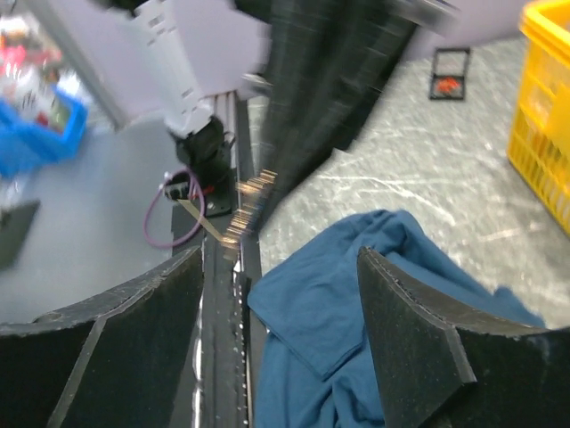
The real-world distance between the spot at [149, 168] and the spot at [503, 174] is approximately 68.5 centimetres.
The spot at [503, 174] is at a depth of 58.3 centimetres.
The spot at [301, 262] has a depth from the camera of 53.7 centimetres.
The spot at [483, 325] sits 6.9 centimetres from the camera.
